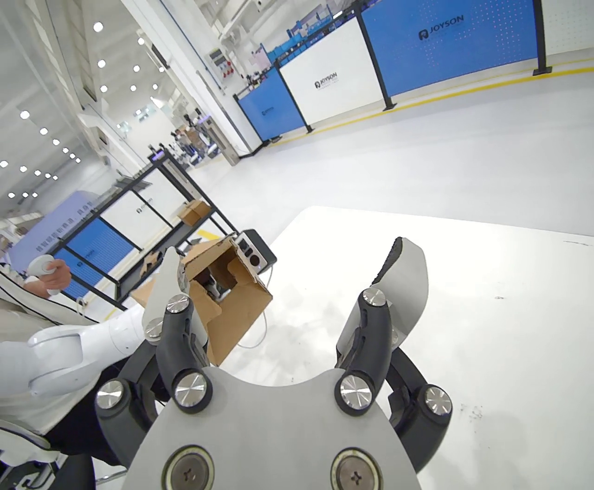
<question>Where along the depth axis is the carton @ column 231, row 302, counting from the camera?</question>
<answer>approximately 0.19 metres</answer>
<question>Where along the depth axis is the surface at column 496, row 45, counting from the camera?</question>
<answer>approximately 1.66 metres</answer>
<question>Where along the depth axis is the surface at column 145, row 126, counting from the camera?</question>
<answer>approximately 4.70 metres</answer>
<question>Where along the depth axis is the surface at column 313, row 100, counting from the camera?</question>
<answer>approximately 3.19 metres</answer>
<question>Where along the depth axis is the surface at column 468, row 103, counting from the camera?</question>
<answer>approximately 1.84 metres</answer>
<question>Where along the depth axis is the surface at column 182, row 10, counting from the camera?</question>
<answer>approximately 3.13 metres</answer>
